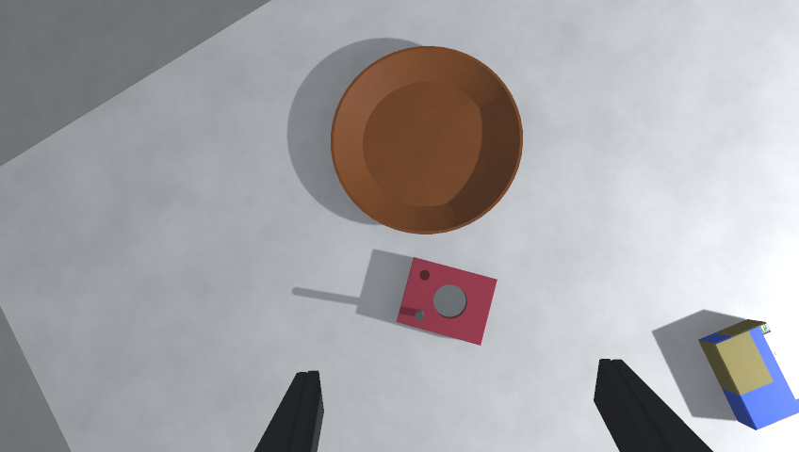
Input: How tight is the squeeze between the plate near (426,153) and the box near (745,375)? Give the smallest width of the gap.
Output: 19.1 cm
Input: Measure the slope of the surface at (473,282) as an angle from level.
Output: 0°
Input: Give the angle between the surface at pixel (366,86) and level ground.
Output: 35°
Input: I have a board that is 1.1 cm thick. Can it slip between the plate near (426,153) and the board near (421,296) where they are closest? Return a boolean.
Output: true
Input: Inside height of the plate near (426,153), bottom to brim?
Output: 1.5 cm
